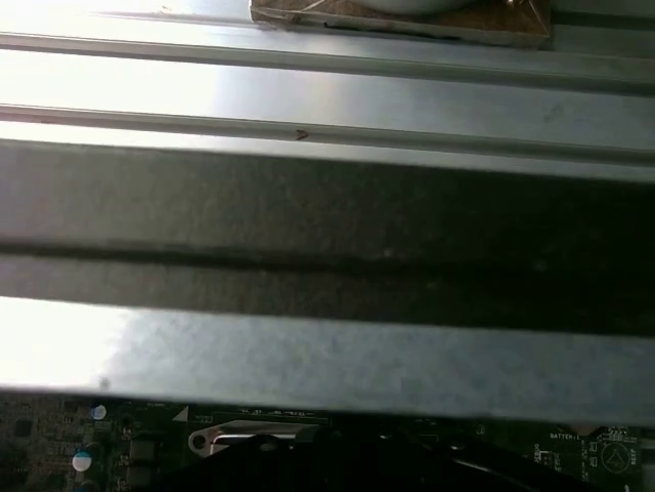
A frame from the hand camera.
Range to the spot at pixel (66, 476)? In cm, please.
16.8 centimetres
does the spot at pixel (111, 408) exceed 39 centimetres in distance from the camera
No
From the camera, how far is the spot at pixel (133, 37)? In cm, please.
21.8 centimetres
